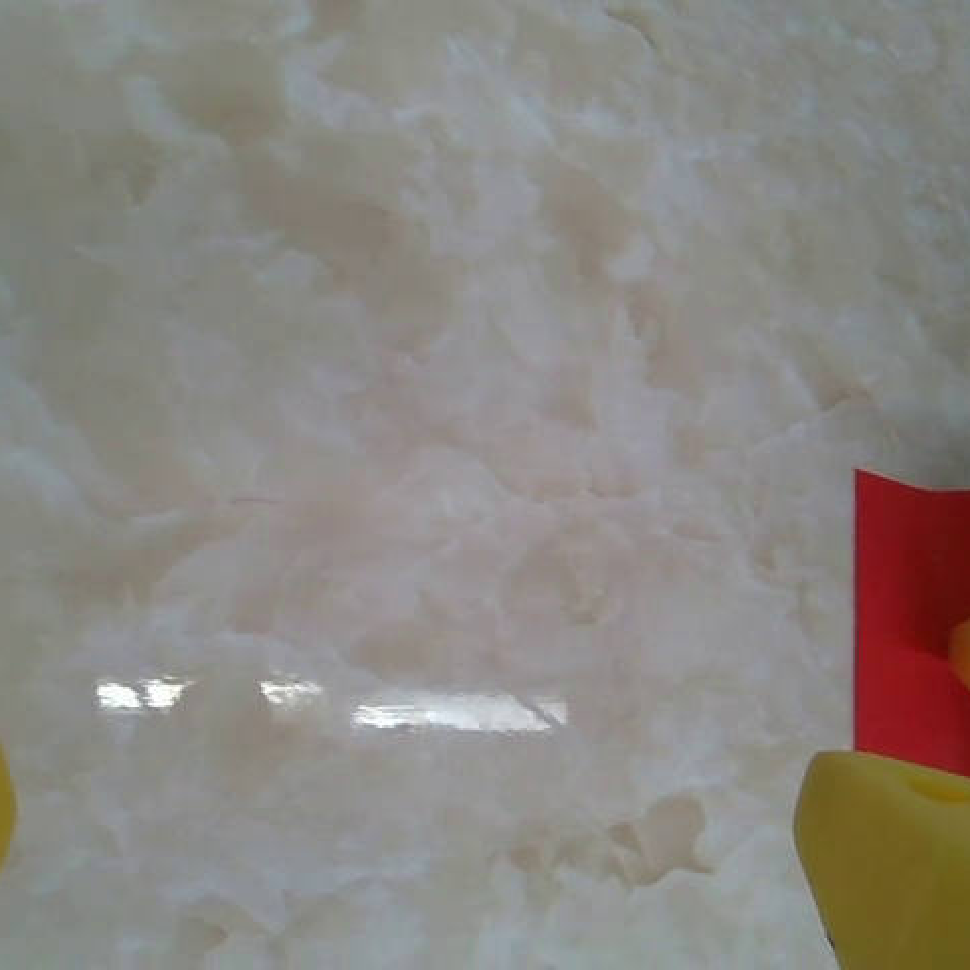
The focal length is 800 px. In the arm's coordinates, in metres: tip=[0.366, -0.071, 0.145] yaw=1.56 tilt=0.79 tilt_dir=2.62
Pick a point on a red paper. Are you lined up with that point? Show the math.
Red paper: pixel (942, 556)
Where the gripper would land, going straight down: (186, 714)
Offset right in the image ≈ 0.311 m
Offset up in the image ≈ 0.059 m
Image right, in the arm's axes = (cos(yaw), sin(yaw)) = (cos(1.56), sin(1.56)) = (0.011, 1.000)
Image up, in the arm's axes = (-sin(yaw), cos(yaw)) = (-1.000, 0.011)
Move = offset right × image right + offset up × image up = 0.311 × (0.011, 1.000) + 0.059 × (-1.000, 0.011) = (-0.056, 0.312) m
Goal = tip + move = (0.366, -0.071) + (-0.056, 0.312) = (0.310, 0.241) m
Distance to move = √((-0.056)² + 0.312²) = 0.317 m
Lined up (within 0.02 m)? 0.317 ≥ 0.02, so no
